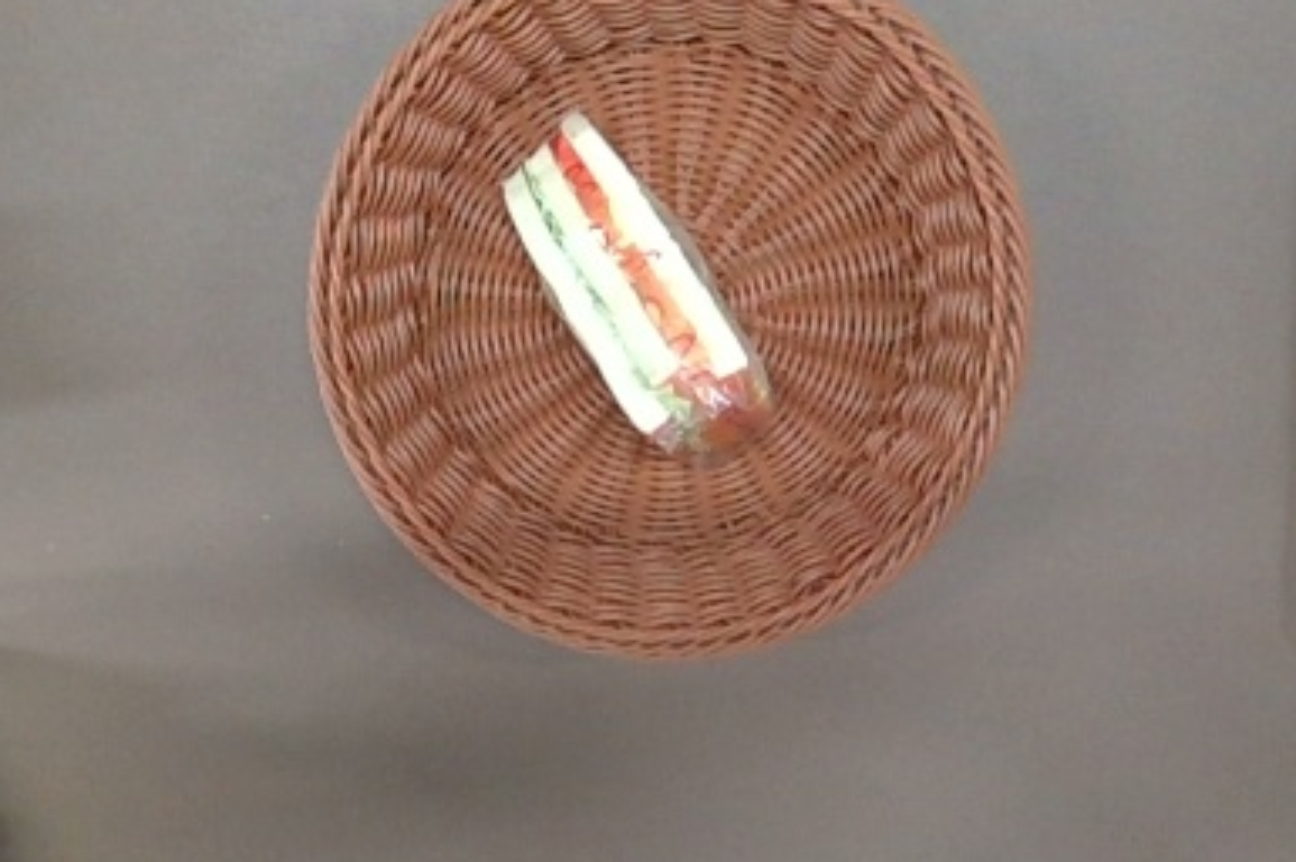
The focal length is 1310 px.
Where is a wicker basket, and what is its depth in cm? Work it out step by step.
Location: (782, 106)
Edges: (331, 179), (1008, 404)
Apparent span = sqrt((1008 - 331)**2 + (404 - 179)**2) = 713 px
Actual span ~ 28.8 cm
Depth = focal length * actual span / apparent span = 1310 * 28.8 / 713 = 52.9 cm
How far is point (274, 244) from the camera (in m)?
0.58
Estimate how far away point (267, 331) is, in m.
0.59
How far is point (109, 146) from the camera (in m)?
0.57
